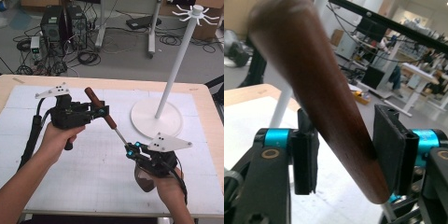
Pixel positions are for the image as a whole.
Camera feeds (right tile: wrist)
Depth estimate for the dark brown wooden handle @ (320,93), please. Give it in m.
0.074 m
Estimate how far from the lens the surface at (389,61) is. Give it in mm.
3638 mm
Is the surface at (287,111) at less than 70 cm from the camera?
yes
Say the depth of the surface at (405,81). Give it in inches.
205.5 in
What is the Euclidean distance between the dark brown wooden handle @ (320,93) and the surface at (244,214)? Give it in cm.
4.4 cm
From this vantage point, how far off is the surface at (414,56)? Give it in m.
3.815 m
